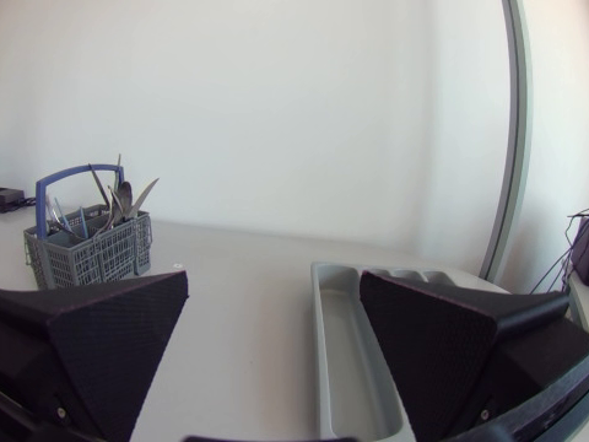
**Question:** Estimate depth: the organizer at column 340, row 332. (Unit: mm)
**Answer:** 404 millimeters

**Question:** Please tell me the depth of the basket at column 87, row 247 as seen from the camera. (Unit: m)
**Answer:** 0.322 meters

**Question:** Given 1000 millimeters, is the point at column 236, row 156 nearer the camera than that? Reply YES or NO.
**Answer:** YES

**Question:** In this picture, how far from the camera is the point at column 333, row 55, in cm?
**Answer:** 68.7 centimeters

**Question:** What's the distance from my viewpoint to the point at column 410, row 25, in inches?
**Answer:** 25.5 inches

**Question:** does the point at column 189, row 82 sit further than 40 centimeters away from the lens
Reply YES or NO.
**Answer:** YES

